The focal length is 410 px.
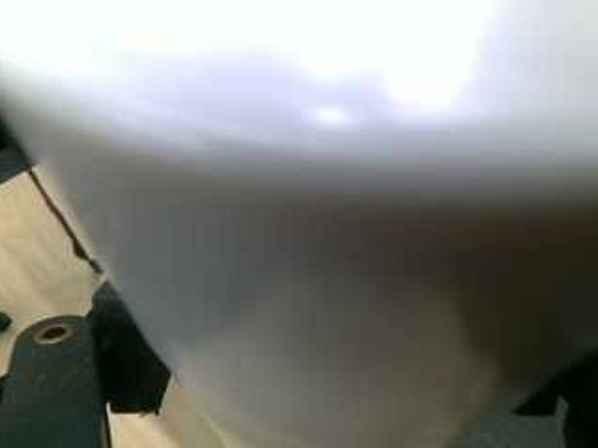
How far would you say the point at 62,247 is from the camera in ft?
1.424

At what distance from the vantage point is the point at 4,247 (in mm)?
434

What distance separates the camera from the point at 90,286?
0.402m

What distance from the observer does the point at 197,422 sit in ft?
1.053

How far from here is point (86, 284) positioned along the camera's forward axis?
0.403 metres

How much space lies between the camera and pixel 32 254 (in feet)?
1.401

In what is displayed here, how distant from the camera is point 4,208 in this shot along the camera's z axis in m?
0.470
